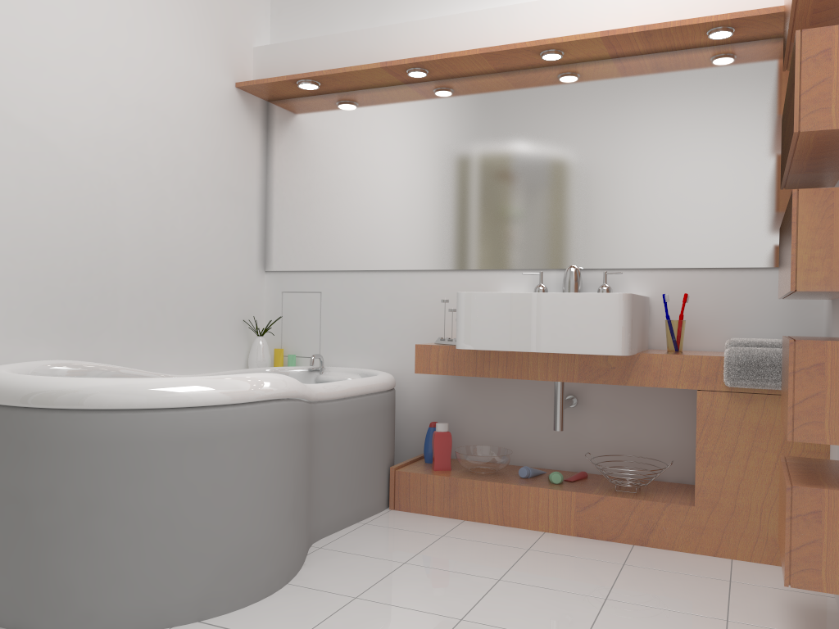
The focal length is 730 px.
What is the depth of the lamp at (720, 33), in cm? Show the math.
Edges: (707, 35), (734, 30)
True size ≈ 10.6 cm
Size in pixels = √((734 - 707)² + (35 - 30)²) = 27 px
Depth = focal length · true size / size in pixels = 730 · 10.6 / 27 = 286.6 cm
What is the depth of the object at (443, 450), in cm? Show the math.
Edges: (443, 422), (442, 471)
True size ≈ 20.9 cm
Size in pixels = √((443 - 442)² + (471 - 422)²) = 49 px
Depth = focal length · true size / size in pixels = 730 · 20.9 / 49 = 311.4 cm
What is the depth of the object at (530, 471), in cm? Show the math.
Edges: (518, 472), (545, 472)
True size ≈ 11.4 cm
Size in pixels = 545 - 518 = 27 px
Depth = focal length · true size / size in pixels = 730 · 11.4 / 27 = 308.2 cm
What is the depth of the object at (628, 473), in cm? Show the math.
Edges: (584, 455), (671, 465)
True size ≈ 33.8 cm
Size in pixels = √((671 - 584)² + (465 - 455)²) = 88 px
Depth = focal length · true size / size in pixels = 730 · 33.8 / 88 = 280.4 cm
